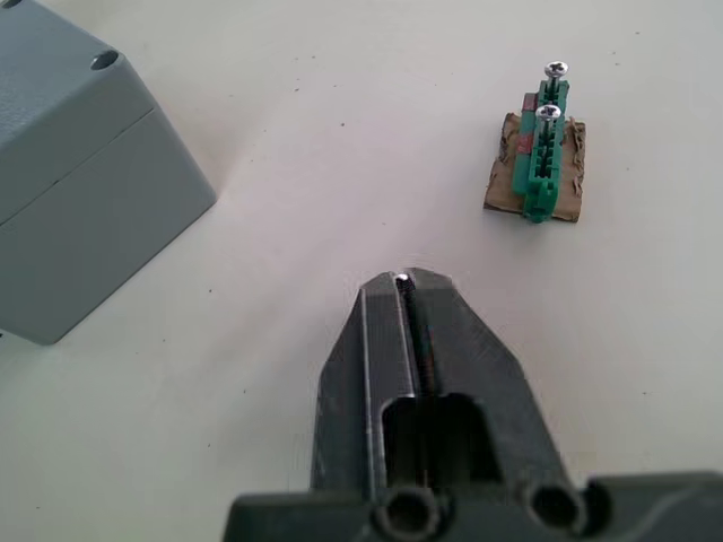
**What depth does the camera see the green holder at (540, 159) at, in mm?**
Maybe 121 mm.

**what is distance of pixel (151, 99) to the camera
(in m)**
Roughly 0.11 m from the viewpoint.

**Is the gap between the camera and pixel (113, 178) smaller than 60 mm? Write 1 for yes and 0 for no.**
0

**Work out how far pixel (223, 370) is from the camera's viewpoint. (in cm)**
I'd say 12 cm.

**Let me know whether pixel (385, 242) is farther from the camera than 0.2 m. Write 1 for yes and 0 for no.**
0

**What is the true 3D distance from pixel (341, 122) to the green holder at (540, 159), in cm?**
They're about 7 cm apart.

